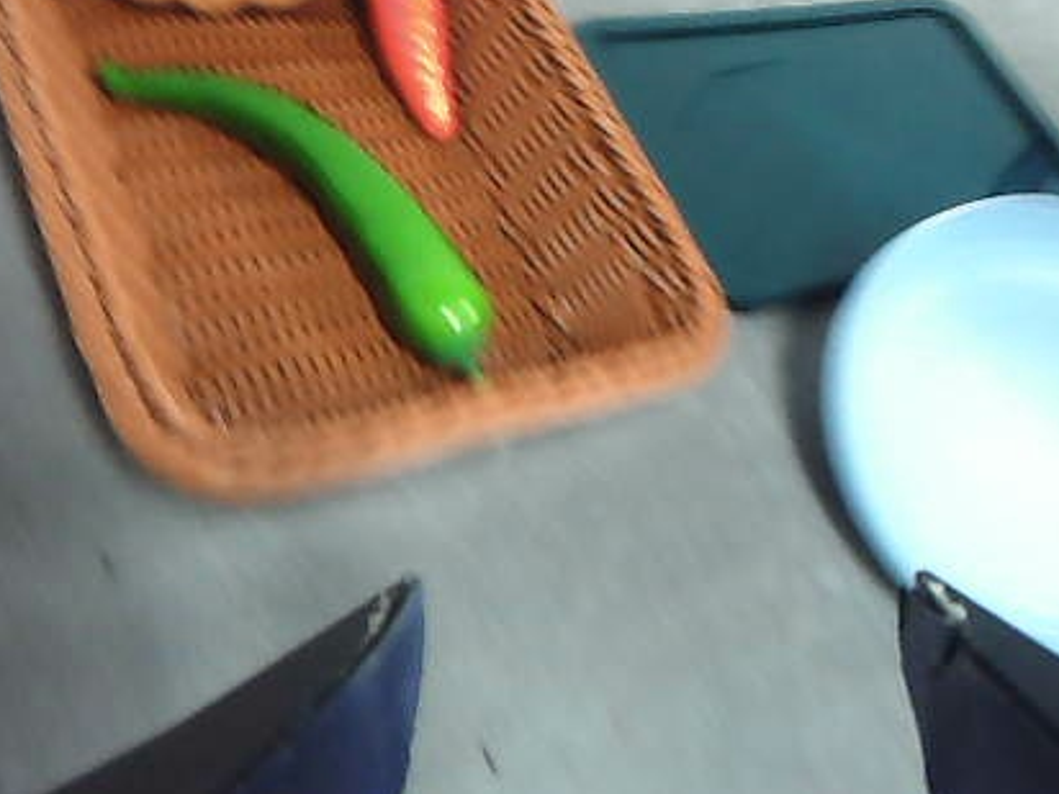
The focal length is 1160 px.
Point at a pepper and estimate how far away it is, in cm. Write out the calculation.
Position in the image: (438, 301)
Endpoints: (177, 70), (489, 330)
Apparent span = √((489 − 177)² + (330 − 70)²) = 406 px
Physical span ≈ 14.4 cm
Depth = focal length × physical span / apparent span = 1160 × 14.4 / 406 = 41.1 cm
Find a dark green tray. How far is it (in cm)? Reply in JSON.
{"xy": [805, 132], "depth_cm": 56.0}
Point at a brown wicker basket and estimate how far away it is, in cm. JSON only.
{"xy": [250, 371], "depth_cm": 37.2}
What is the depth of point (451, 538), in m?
0.379
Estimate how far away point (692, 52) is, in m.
0.560
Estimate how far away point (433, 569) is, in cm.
37.1
